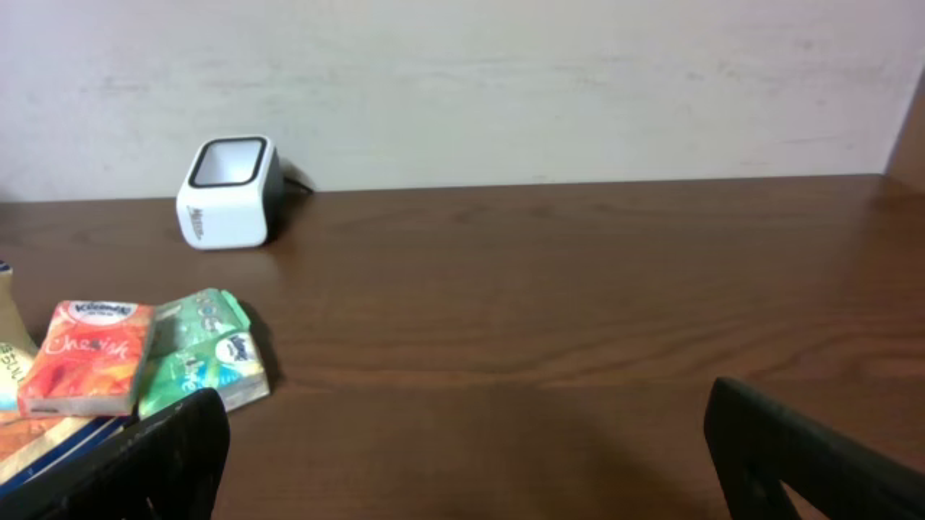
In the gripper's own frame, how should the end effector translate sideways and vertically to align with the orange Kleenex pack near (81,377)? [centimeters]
21.2 cm to the left, 9.8 cm down

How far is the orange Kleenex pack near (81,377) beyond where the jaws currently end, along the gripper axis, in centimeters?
approx. 13.5 cm

